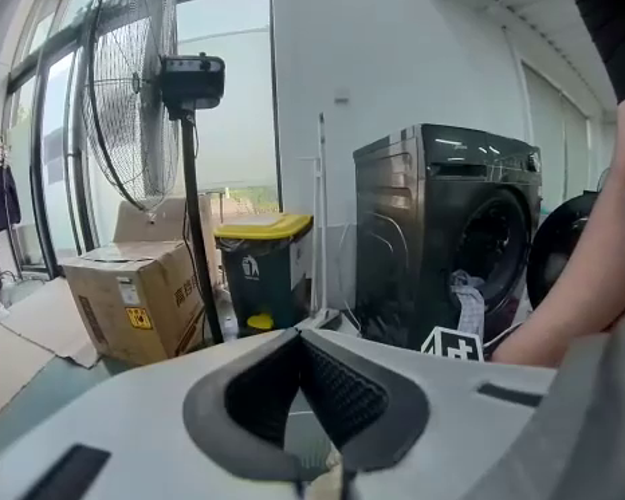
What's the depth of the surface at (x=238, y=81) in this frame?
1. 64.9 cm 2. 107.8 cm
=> 2
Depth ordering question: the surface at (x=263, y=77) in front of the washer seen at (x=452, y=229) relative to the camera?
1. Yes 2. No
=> 2
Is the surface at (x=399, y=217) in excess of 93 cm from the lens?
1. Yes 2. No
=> 2
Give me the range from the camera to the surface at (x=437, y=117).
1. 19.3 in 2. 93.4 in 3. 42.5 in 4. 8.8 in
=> 3
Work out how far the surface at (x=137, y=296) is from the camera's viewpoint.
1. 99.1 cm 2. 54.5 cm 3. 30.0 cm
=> 2
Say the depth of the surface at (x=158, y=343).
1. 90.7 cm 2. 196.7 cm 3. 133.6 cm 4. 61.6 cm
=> 4
